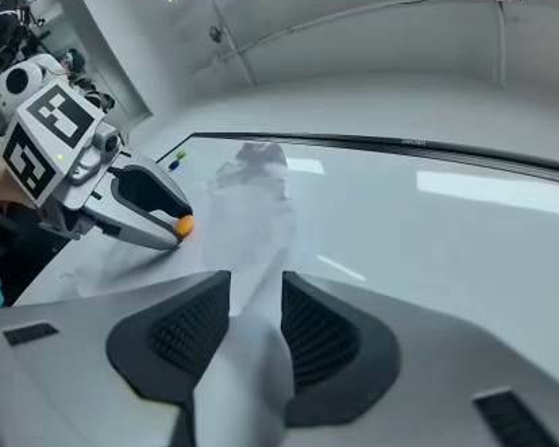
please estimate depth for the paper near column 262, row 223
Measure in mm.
184 mm
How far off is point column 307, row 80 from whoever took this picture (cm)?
151.0 cm
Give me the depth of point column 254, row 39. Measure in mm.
1540 mm
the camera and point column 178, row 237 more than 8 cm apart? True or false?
True
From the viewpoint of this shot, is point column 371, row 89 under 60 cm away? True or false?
False
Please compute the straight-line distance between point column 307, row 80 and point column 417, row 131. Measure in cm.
124.0 cm
